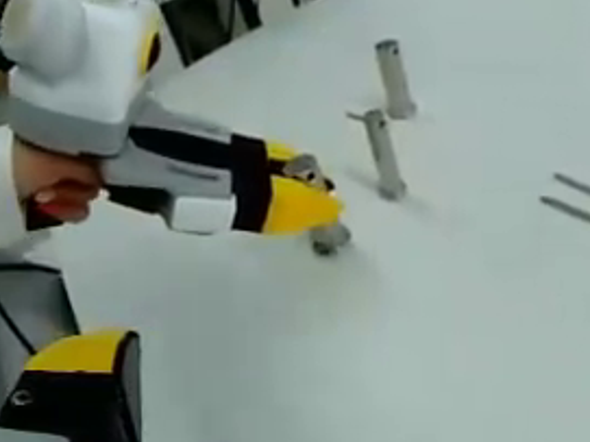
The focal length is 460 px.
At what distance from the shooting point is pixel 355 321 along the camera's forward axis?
24.8cm

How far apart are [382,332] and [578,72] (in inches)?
11.36

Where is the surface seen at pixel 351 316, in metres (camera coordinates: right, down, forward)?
(0.030, 0.054, 0.251)

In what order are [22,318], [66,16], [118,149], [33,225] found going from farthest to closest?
[22,318] → [33,225] → [118,149] → [66,16]

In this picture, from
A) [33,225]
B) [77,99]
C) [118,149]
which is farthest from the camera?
[33,225]

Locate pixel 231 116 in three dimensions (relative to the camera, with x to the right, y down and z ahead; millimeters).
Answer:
(-68, -108, 477)

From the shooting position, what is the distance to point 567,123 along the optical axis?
29.6cm

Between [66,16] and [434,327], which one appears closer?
[66,16]

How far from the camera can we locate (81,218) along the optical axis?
0.246 m

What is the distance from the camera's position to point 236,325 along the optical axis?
0.899 ft

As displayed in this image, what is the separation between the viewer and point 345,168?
0.349 meters

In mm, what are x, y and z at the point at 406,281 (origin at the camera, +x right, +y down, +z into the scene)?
(62, 36, 254)

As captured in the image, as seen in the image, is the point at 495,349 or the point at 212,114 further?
the point at 212,114

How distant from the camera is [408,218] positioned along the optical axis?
289 millimetres

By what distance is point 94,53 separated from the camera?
0.177 m

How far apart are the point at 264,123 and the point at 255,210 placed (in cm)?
22.8

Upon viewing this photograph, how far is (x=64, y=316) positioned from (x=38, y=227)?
140mm

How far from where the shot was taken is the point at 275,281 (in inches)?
11.36

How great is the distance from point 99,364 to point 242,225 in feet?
0.471

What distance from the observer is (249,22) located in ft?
3.096

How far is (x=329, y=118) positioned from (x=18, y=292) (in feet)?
1.025

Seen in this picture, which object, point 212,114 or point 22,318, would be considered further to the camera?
point 212,114

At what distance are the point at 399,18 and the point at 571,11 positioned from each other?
22.1cm
